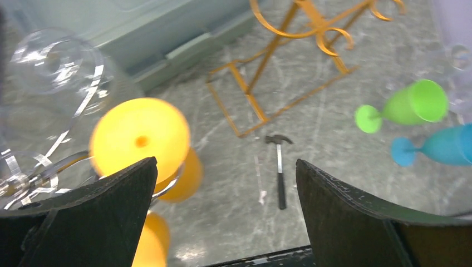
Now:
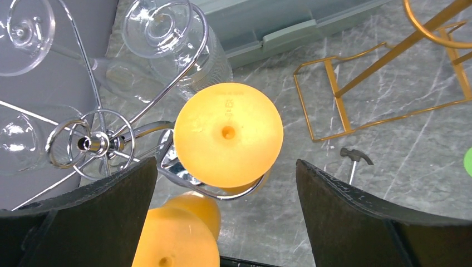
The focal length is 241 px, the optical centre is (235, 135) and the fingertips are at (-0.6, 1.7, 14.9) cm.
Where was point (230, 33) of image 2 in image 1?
[134, 59]
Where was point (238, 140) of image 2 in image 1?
[153, 144]
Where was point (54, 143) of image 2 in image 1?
out of view
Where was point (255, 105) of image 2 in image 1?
[160, 111]
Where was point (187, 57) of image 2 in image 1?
[89, 86]
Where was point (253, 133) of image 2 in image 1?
[164, 135]
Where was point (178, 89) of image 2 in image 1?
[91, 117]
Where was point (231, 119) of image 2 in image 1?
[142, 129]
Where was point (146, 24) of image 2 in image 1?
[36, 64]
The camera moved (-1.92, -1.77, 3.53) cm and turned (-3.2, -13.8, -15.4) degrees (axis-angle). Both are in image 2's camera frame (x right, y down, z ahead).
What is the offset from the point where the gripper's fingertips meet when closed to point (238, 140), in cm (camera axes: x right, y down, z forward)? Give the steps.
Same point in image 1: (153, 144)
Lens distortion: small
With the camera's turn undone = (153, 144) rotated by (3.2, 13.8, 15.4) degrees = (216, 117)
Shift in y = 117 - 140 = -23 px
Pixels from centre = 117 - 135 = -18 px
Depth = (focal length · move down - pixels from centre · move ahead) / shift = (241 · (-1.77) - (-18) · 3.53) / (-23) = (-426.57 - (-63.54)) / (-23) = -363.03 / (-23) = 15.8 cm
Right of the camera = (x - centre x) · depth / focal length = (238 - 235) · 15.8 / 241 = 0.2 cm
Down from the camera = (y - centre y) · depth / focal length = (140 - 135) · 15.8 / 241 = 0.3 cm
Offset = (right, down, depth) - fingertips = (0.2, 0.3, 15.8) - (-0.6, 1.7, 14.9) = (0.8, -1.4, 0.9) cm
Between the fingers? no
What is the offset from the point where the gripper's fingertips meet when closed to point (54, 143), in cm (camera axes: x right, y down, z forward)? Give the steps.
Same point in image 1: out of view, so can't triangulate
Depth by eye ≈ 14.8 cm
Right of the camera = (x - centre x) · depth / focal length = (54 - 235) · 14.8 / 241 = -11.1 cm
Down from the camera = (y - centre y) · depth / focal length = (143 - 135) · 14.8 / 241 = 0.5 cm
Offset = (right, down, depth) - fingertips = (-11.1, 0.5, 14.8) - (-0.6, 1.7, 14.9) = (-10.5, -1.2, -0.1) cm
Between the fingers? no
